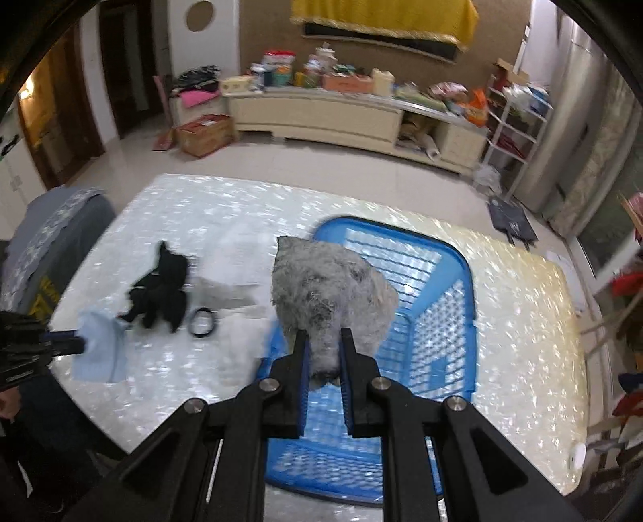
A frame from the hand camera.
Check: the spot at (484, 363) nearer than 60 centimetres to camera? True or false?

True

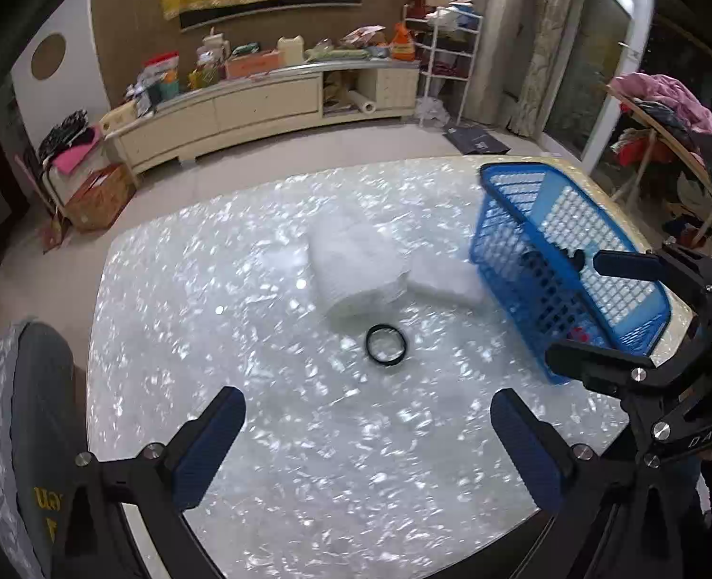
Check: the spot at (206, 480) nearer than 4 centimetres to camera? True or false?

False

